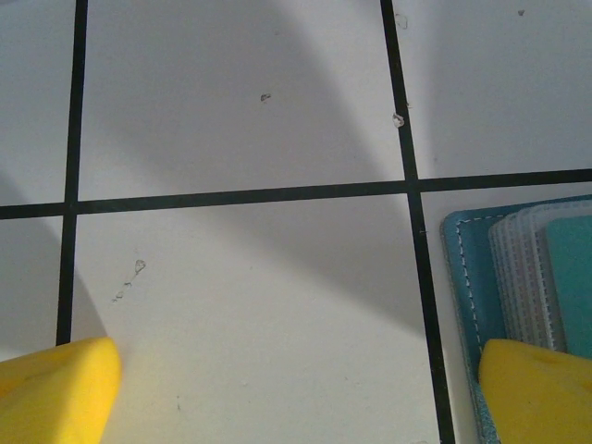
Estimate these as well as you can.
The bare white tiled worktop located at (241, 306) is how far from the surface at (90, 118)?
A) 0.170 m
B) 0.048 m
C) 0.112 m
D) 0.073 m
D
What's the z-distance of the surface at (43, 231) from the camera?
A) 0.251 m
B) 0.161 m
C) 0.103 m
C
How much distance separates the camera from the bare white tiled worktop located at (241, 306)?
A) 0.038 m
B) 0.100 m
C) 0.162 m
D) 0.062 m
B
Could you estimate how far the surface at (106, 166) is from the camera?
A) 0.057 m
B) 0.108 m
B
What's the depth to the surface at (315, 305)?
A) 0.030 m
B) 0.054 m
C) 0.100 m
D) 0.184 m
C
Guess how far the surface at (240, 49) is from the lens.
A) 0.253 m
B) 0.053 m
C) 0.024 m
D) 0.116 m
D
What's the straight distance from the surface at (315, 305) over to the surface at (299, 269)?
0.011 m
